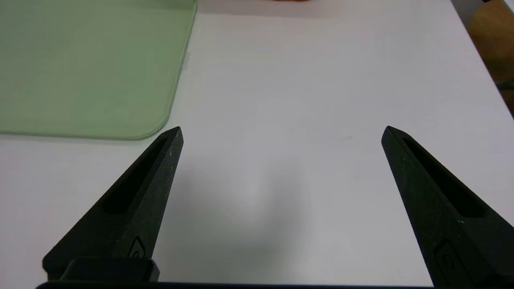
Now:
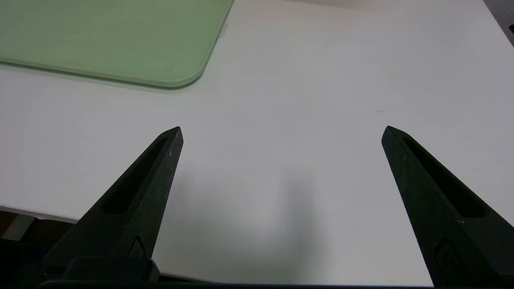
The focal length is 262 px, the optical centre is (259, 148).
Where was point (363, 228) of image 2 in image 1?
[336, 271]
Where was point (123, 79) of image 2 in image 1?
[87, 135]
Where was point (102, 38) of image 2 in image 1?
[59, 87]
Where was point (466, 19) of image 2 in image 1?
[432, 14]
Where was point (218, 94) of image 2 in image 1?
[187, 140]
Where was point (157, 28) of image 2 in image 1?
[116, 67]
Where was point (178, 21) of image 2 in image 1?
[137, 55]
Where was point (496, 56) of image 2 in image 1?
[461, 56]
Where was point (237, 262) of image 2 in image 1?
out of view
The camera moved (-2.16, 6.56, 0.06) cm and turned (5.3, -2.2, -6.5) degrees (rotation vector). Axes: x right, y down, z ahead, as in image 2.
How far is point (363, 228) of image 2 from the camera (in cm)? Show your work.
In image 1: (336, 271)
Lens distortion: small
With the camera's turn undone = (336, 271) rotated by (-5.3, 2.2, 6.5) degrees = (335, 313)
Disparity in y = 313 - 228 = 85 px
Pixels from centre = 313 - 148 = 165 px
Depth = (focal length × move down - pixels from centre × move ahead) / disparity = (262 × 6.56 - 165 × 0.06) / 85 = (1718.72 - 9.9) / 85 = 1708.82 / 85 = 20.1 cm
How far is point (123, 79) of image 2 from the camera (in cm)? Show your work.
In image 1: (87, 135)
Lens distortion: small
With the camera's turn undone = (87, 135) rotated by (-5.3, 2.2, 6.5) degrees = (103, 141)
Disparity in y = 141 - 79 = 62 px
Pixels from centre = 141 - 148 = -7 px
Depth = (focal length × move down - pixels from centre × move ahead) / disparity = (262 × 6.56 - (-7) × 0.06) / 62 = (1718.72 - (-0.42)) / 62 = 1719.14 / 62 = 27.7 cm
